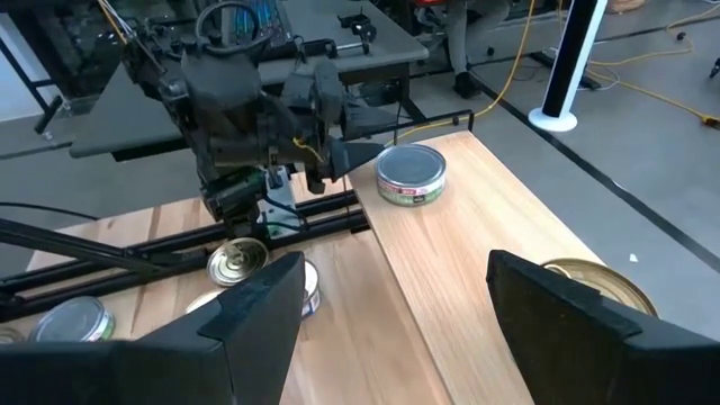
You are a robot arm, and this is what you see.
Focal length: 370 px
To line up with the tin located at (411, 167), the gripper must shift right.
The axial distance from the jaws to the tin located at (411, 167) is 34 cm.
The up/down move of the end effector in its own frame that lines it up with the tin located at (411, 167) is 6 cm down.
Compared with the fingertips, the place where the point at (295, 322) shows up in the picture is lower.
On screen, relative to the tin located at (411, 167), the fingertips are lower.
